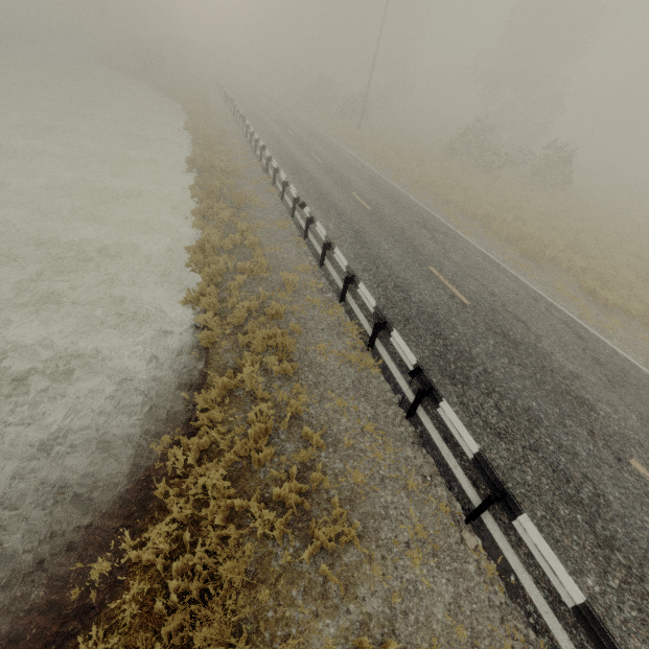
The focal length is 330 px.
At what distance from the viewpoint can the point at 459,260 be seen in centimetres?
1270

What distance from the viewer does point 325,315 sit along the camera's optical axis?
922 centimetres

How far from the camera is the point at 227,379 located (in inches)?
263

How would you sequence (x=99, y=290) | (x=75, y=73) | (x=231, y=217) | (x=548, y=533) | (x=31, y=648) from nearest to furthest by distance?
(x=31, y=648)
(x=548, y=533)
(x=99, y=290)
(x=231, y=217)
(x=75, y=73)

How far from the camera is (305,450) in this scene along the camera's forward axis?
5596mm

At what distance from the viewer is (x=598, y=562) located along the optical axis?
16.8 ft

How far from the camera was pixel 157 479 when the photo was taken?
5.45m

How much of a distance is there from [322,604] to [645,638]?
169 inches

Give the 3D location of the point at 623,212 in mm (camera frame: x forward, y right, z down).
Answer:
(23200, 20580, -7706)

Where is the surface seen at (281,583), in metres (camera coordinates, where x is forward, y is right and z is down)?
(4.46, -0.57, 3.44)

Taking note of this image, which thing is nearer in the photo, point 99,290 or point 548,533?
point 548,533

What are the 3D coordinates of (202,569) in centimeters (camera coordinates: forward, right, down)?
(438, -160, 319)

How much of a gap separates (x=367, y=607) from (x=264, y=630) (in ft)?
4.38

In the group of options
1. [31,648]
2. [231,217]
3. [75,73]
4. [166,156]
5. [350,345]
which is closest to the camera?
[31,648]

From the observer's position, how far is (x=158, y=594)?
14.3 ft

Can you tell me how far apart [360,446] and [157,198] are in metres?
14.5

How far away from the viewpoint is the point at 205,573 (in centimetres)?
440

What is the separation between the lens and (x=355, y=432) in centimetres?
649

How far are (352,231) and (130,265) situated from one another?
803cm

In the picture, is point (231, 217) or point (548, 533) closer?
point (548, 533)

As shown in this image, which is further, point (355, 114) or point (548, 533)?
point (355, 114)
